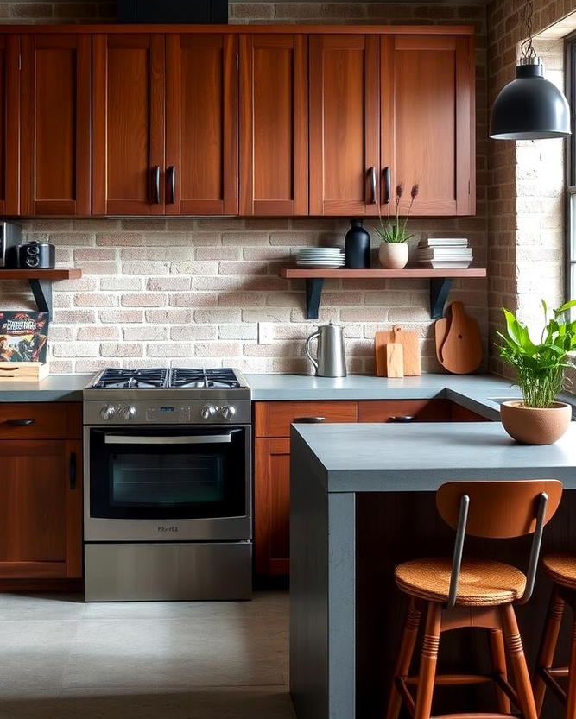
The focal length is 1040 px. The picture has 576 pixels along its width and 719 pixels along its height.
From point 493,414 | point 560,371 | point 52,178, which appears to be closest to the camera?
point 560,371

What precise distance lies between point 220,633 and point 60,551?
0.89 m

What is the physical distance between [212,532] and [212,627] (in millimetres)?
461

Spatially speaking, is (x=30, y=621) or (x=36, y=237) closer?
(x=30, y=621)

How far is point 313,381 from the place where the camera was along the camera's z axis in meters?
4.80

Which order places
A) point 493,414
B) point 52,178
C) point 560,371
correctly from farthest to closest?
point 52,178
point 493,414
point 560,371

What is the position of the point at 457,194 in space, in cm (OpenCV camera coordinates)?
(79, -77, 483)

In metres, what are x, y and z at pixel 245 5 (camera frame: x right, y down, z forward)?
(-0.20, -1.71, 5.00)

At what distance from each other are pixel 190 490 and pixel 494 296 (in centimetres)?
181

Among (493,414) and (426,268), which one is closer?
(493,414)

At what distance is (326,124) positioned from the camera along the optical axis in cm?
477

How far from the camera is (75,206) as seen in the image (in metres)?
4.71

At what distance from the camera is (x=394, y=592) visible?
9.95 ft

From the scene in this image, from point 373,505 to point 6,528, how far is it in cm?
211

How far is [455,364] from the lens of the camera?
16.9 feet

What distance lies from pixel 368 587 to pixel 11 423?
2035 mm

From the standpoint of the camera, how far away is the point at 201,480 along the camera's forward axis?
175 inches

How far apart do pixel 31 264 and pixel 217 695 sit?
2245 millimetres

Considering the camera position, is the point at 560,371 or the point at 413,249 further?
the point at 413,249

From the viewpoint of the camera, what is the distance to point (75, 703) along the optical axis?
3348 mm

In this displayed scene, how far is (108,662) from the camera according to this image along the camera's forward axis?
12.1 feet

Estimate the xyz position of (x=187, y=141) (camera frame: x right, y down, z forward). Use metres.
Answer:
(-0.46, -0.99, 4.72)

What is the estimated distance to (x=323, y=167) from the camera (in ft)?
15.7
